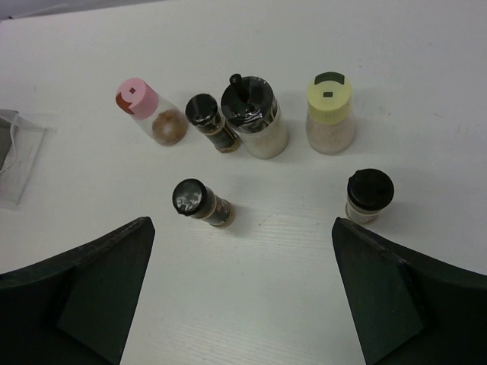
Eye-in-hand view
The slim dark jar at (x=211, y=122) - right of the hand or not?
no
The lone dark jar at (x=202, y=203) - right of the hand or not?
no
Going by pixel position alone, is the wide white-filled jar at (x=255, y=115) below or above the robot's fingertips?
above
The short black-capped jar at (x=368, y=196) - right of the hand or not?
yes
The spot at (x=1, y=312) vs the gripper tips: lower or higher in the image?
lower
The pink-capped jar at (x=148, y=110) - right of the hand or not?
no
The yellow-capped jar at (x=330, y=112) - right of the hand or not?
yes
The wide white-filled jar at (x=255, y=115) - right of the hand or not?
yes
